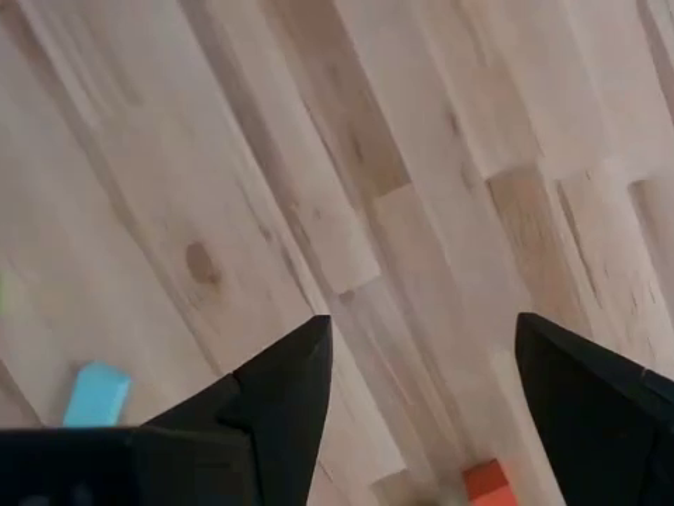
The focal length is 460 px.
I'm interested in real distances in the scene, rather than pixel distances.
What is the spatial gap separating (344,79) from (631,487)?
0.916 ft

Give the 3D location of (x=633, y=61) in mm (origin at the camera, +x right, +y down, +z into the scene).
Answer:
(197, -127, 280)

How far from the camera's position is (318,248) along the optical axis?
314 millimetres

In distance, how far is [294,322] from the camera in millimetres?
323

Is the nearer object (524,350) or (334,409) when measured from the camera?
(524,350)

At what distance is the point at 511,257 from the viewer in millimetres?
308

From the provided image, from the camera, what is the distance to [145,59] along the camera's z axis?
0.987ft

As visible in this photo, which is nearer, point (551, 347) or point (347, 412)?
point (551, 347)

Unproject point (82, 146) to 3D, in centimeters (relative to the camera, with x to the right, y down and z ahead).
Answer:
(-16.3, -6.8, 31.2)

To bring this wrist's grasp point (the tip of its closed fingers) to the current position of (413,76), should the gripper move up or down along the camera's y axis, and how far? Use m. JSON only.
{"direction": "up", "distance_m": 0.133}

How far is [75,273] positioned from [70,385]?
81 millimetres

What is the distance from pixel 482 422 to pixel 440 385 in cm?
4.5

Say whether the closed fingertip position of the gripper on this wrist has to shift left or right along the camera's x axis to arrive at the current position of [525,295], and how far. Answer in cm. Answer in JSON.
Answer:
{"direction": "right", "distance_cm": 11.2}

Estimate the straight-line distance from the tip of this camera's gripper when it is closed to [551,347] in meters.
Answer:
0.031

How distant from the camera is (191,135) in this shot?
306 mm

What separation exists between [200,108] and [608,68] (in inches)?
10.59

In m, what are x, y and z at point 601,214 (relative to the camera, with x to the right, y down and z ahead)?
(0.184, -0.027, 0.299)

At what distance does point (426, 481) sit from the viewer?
34.1 cm

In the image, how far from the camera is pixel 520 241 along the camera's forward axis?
0.305 meters

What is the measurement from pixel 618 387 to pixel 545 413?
0.084ft

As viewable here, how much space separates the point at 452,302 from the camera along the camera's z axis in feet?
1.035

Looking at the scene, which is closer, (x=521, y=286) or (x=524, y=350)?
(x=524, y=350)

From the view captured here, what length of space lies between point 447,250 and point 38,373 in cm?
29.6

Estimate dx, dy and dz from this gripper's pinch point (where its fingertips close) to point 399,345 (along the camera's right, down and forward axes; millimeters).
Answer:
(23, 47, 215)

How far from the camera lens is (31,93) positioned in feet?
1.014
